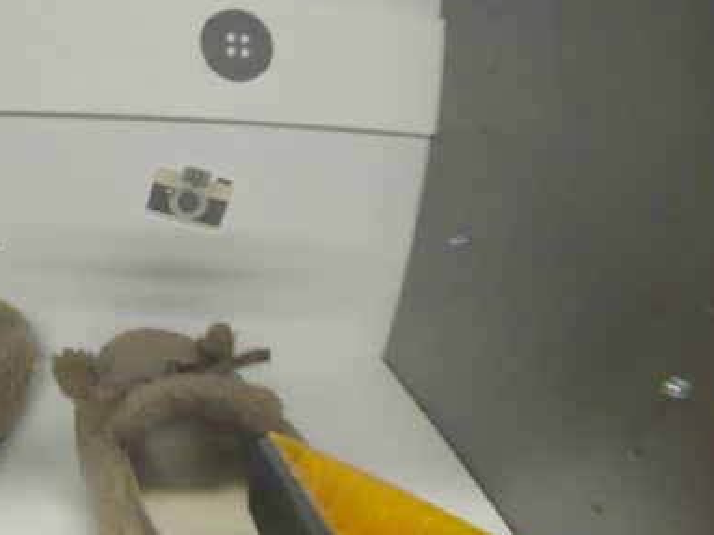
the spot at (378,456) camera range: 29 centimetres.
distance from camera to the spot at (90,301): 31 centimetres.
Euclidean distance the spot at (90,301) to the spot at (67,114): 12 centimetres.
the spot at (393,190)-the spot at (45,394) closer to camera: The spot at (45,394).
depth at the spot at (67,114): 26 centimetres.
